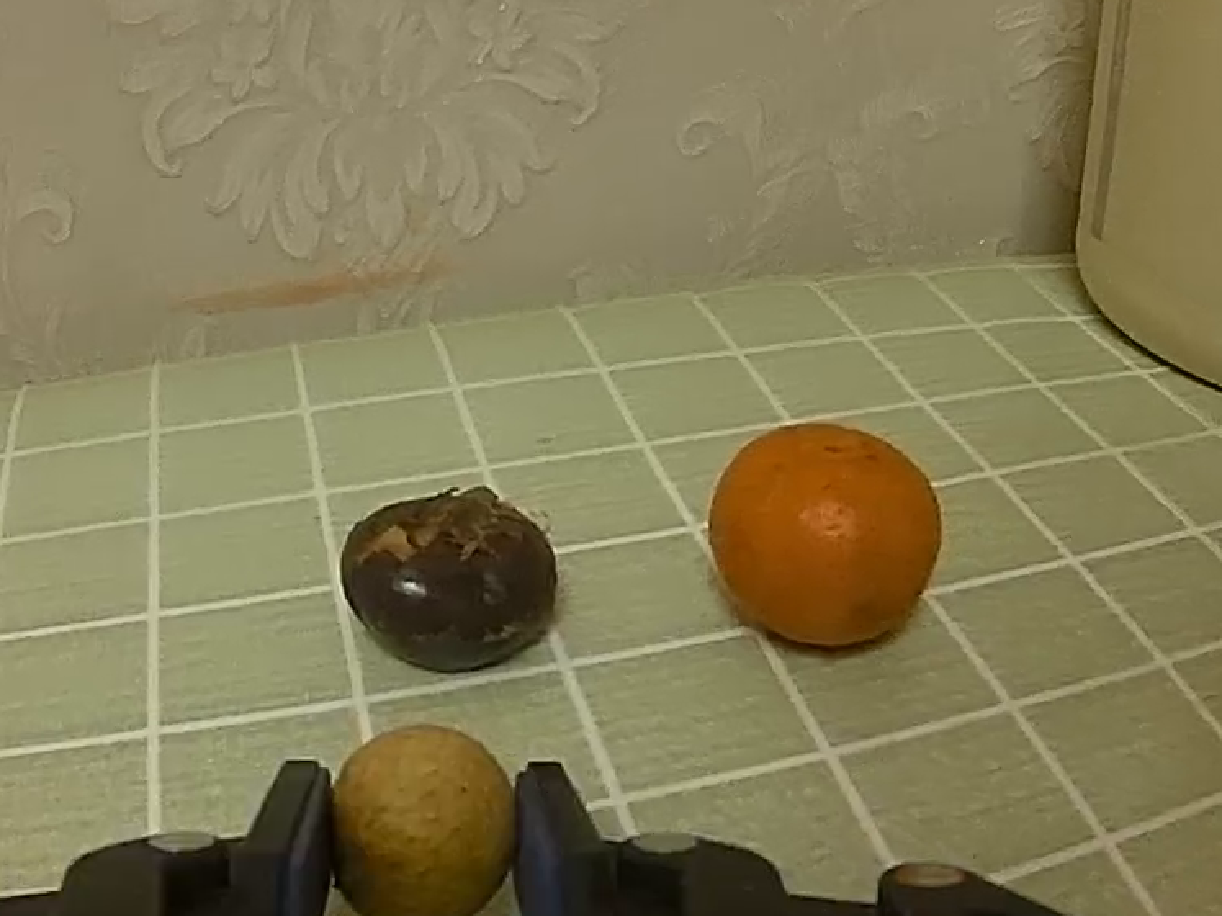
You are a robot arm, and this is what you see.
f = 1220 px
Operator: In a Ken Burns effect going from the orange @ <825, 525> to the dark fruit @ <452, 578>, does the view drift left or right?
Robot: Left.
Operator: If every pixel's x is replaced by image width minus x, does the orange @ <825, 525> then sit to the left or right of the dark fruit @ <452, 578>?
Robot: Left.
